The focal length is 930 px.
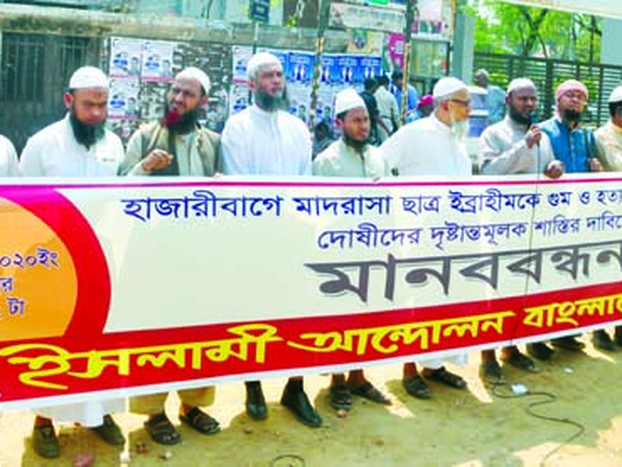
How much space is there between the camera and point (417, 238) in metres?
4.85

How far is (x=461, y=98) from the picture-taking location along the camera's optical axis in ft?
17.3

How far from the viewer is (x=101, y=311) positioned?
3.98 m

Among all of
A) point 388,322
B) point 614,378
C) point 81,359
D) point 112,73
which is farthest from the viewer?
point 112,73

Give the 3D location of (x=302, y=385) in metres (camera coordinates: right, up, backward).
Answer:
(-0.04, -0.78, -4.77)

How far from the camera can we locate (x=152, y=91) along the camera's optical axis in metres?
11.4

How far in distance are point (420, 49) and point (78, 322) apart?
12.0 m

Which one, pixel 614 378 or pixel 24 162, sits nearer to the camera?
pixel 24 162

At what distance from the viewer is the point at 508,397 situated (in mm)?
5255

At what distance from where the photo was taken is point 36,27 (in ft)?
38.0

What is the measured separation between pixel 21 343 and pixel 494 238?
2625mm

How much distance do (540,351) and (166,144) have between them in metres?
2.86

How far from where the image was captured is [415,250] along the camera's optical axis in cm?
485

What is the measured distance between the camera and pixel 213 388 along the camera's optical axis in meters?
4.46

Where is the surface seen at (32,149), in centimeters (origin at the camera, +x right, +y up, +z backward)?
(-129, 39, -430)

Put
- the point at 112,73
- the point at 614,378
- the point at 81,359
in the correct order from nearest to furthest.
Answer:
the point at 81,359
the point at 614,378
the point at 112,73

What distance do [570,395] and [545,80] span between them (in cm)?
1098

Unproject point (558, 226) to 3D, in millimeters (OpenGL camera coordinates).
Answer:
(1470, 40, -5469)

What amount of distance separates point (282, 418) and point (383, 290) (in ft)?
2.73

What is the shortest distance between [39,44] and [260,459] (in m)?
8.81

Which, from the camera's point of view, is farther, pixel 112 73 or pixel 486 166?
pixel 112 73

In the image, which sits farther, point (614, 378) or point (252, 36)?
point (252, 36)

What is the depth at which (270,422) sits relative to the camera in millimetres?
4656
